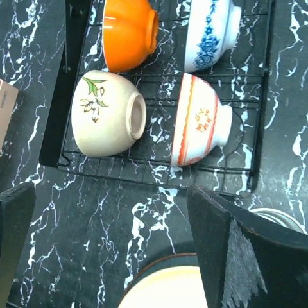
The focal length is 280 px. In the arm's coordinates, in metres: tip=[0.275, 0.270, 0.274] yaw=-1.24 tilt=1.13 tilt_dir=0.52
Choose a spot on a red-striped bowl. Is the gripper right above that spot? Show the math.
Red-striped bowl: at (197, 120)
Where the gripper would land: (184, 207)
Gap right in the picture ≈ 0.035 m
Gap up in the picture ≈ 0.084 m
Picture right, in the arm's axes = (cos(yaw), sin(yaw)) = (cos(-1.24), sin(-1.24)) = (0.325, -0.946)
Picture up, in the arm's axes = (-sin(yaw), cos(yaw)) = (0.946, 0.325)
Move = gap right × picture right + gap up × picture up = 0.035 × (0.325, -0.946) + 0.084 × (0.946, 0.325) = (0.091, -0.006) m
Goal = tip + move = (0.275, 0.270) + (0.091, -0.006) = (0.366, 0.264) m
Length of the move = √(0.091² + (-0.006)²) = 0.091 m
Lined up (within 0.02 m)? 0.091 ≥ 0.02, so no
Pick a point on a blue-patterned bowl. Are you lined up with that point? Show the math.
Blue-patterned bowl: at (210, 29)
Where the gripper would land: (184, 207)
Gap right in the picture ≈ 0.057 m
Gap up in the picture ≈ 0.190 m
Picture right, in the arm's axes = (cos(yaw), sin(yaw)) = (cos(-1.24), sin(-1.24)) = (0.325, -0.946)
Picture up, in the arm's axes = (-sin(yaw), cos(yaw)) = (0.946, 0.325)
Move = gap right × picture right + gap up × picture up = 0.057 × (0.325, -0.946) + 0.190 × (0.946, 0.325) = (0.198, 0.008) m
Goal = tip + move = (0.275, 0.270) + (0.198, 0.008) = (0.473, 0.278) m
Length of the move = √(0.198² + 0.008²) = 0.198 m
Lined up (within 0.02 m)? 0.198 ≥ 0.02, so no
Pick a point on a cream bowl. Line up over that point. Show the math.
Cream bowl: at (104, 114)
Where the gripper would land: (184, 207)
Gap right in the picture ≈ -0.067 m
Gap up in the picture ≈ 0.103 m
Picture right, in the arm's axes = (cos(yaw), sin(yaw)) = (cos(-1.24), sin(-1.24)) = (0.325, -0.946)
Picture up, in the arm's axes = (-sin(yaw), cos(yaw)) = (0.946, 0.325)
Move = gap right × picture right + gap up × picture up = -0.067 × (0.325, -0.946) + 0.103 × (0.946, 0.325) = (0.076, 0.097) m
Goal = tip + move = (0.275, 0.270) + (0.076, 0.097) = (0.351, 0.367) m
Length of the move = √(0.076² + 0.097²) = 0.123 m
Lined up to begin with (within 0.02 m)? 0.123 ≥ 0.02, so no
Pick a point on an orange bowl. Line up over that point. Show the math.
Orange bowl: at (127, 32)
Where the gripper would land: (184, 207)
Gap right in the picture ≈ -0.042 m
Gap up in the picture ≈ 0.213 m
Picture right, in the arm's axes = (cos(yaw), sin(yaw)) = (cos(-1.24), sin(-1.24)) = (0.325, -0.946)
Picture up, in the arm's axes = (-sin(yaw), cos(yaw)) = (0.946, 0.325)
Move = gap right × picture right + gap up × picture up = -0.042 × (0.325, -0.946) + 0.213 × (0.946, 0.325) = (0.188, 0.109) m
Goal = tip + move = (0.275, 0.270) + (0.188, 0.109) = (0.463, 0.379) m
Length of the move = √(0.188² + 0.109²) = 0.217 m
Lined up to begin with (within 0.02 m)? 0.217 ≥ 0.02, so no
